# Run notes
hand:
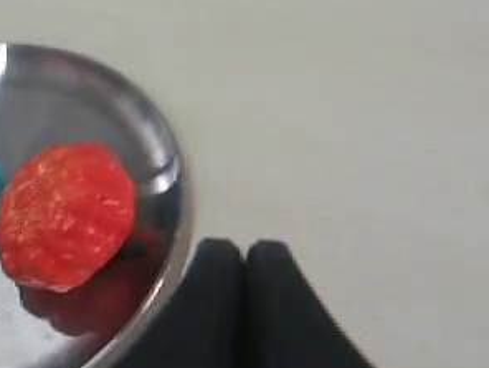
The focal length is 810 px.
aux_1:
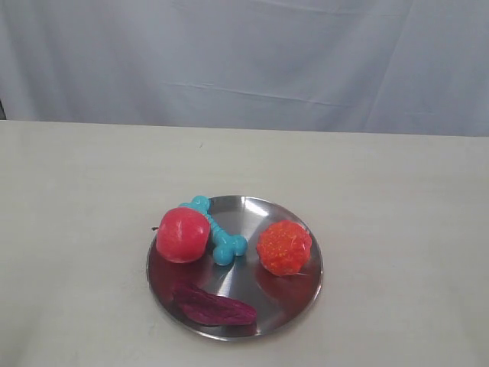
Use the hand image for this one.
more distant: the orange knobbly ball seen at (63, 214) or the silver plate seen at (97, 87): The silver plate.
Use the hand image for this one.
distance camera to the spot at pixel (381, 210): 485 mm.
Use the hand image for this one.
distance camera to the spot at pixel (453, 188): 492 mm.
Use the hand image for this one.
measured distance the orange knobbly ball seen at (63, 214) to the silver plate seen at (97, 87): 136 mm.
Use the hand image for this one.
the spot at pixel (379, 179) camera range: 497 mm.
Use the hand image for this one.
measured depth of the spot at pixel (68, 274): 424 mm.
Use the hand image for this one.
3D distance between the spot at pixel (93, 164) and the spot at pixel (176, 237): 66 mm.
